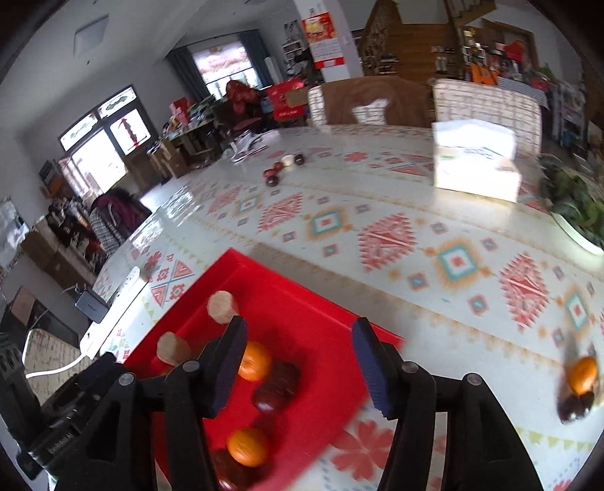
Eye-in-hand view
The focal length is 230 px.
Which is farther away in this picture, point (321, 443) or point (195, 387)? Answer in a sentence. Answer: Point (321, 443) is farther.
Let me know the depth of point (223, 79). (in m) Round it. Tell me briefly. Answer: 4.38 m, roughly.
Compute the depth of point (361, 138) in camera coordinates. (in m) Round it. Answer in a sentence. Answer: Point (361, 138) sits about 0.51 m away.
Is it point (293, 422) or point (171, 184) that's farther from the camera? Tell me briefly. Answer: Point (171, 184), I'd say.
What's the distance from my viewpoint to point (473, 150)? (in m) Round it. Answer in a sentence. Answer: I'd estimate 0.24 m.
